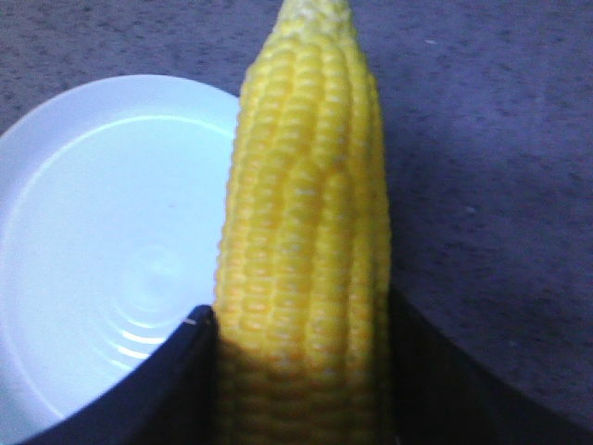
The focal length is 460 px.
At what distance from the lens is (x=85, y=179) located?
0.750ft

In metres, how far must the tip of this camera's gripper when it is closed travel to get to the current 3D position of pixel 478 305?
0.116

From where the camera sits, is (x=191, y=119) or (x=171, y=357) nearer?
(x=171, y=357)

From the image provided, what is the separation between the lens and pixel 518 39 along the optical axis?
0.732 feet

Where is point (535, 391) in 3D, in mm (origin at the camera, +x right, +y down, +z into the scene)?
(101, 75, 193)

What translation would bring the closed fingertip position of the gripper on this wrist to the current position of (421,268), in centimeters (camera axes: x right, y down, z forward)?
(5.5, -0.6, 9.1)

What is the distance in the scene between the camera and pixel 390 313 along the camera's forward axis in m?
0.106

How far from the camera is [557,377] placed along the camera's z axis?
19.3cm

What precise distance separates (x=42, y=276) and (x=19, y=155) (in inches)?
2.34

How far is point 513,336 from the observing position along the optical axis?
19.8 cm

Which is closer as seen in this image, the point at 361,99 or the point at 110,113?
the point at 361,99

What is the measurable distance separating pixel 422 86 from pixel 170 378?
0.191 meters

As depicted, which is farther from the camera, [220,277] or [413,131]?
[413,131]

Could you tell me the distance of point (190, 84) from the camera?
0.212 metres

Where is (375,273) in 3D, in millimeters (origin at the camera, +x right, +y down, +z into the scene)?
(19, 14, 104)

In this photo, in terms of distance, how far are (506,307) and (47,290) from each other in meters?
0.213

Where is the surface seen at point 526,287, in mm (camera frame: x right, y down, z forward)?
(102, 33, 201)

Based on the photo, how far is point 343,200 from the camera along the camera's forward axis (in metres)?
0.101

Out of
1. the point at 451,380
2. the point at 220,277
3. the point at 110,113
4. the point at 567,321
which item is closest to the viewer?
the point at 451,380

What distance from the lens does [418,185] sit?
21.5 cm

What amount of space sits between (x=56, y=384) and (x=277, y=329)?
16.4 centimetres

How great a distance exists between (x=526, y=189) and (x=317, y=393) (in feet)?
0.537

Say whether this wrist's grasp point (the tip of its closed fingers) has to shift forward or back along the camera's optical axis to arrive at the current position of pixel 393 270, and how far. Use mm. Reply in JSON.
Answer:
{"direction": "forward", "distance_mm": 92}

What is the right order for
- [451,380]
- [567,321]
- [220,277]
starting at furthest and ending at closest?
1. [567,321]
2. [220,277]
3. [451,380]

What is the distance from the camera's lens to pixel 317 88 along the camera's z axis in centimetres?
10.9

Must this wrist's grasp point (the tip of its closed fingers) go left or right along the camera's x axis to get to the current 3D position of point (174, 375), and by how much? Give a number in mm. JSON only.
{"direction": "left", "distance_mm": 23}

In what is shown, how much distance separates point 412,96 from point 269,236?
153 mm
